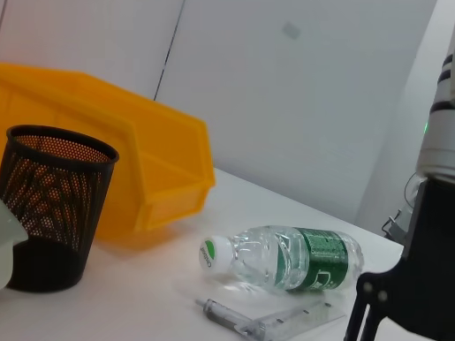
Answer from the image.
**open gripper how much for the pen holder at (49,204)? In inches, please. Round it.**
3 in wide.

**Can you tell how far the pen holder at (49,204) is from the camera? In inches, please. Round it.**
Estimated at 15 in.

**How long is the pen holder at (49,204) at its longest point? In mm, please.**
I'd put the pen holder at (49,204) at 127 mm.

